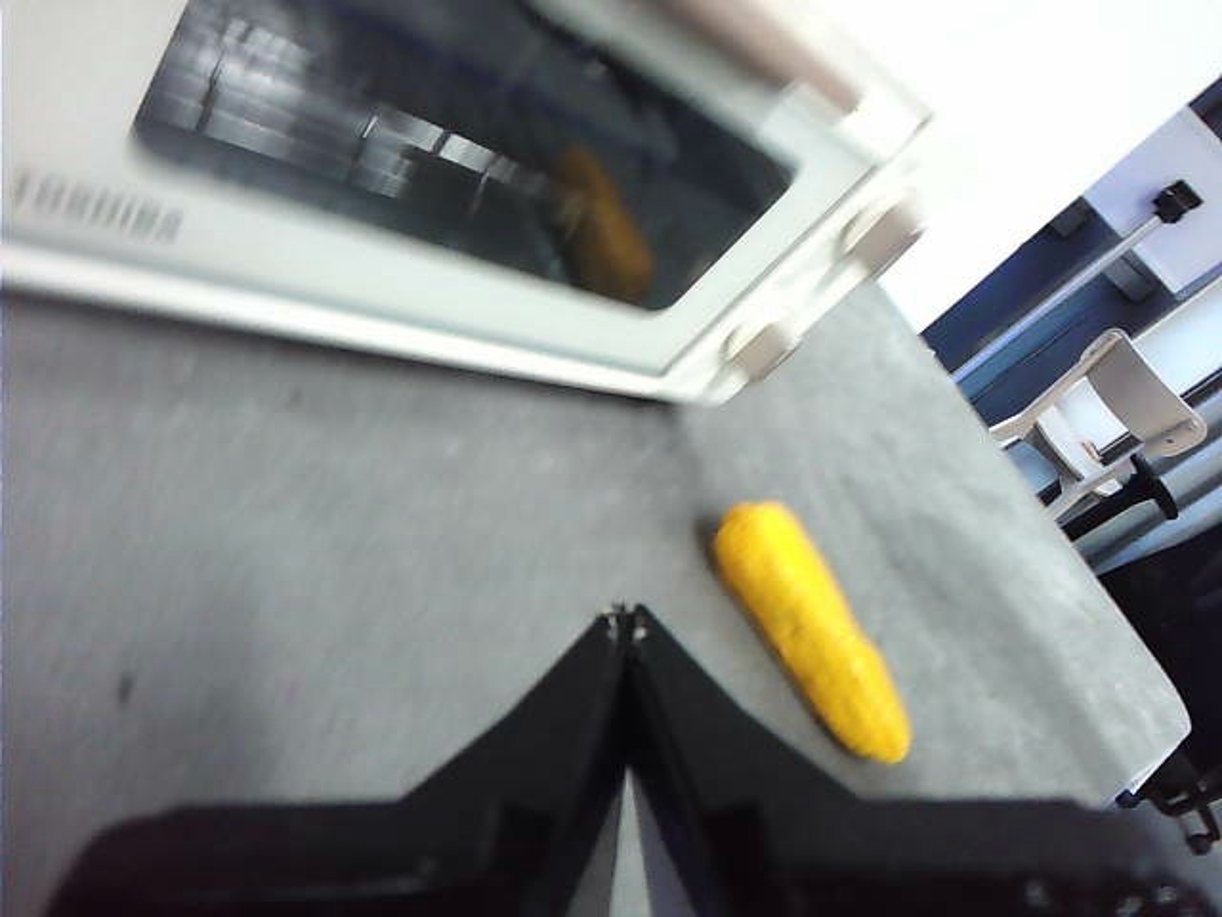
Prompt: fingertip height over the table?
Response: 142 mm

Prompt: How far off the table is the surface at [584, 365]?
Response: 34 mm

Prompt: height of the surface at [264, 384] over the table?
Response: 0 mm

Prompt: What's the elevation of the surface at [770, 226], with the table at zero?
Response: 132 mm

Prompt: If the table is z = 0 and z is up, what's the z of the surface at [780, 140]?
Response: 163 mm

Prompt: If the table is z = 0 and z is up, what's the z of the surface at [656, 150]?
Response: 138 mm

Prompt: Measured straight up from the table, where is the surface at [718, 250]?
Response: 113 mm

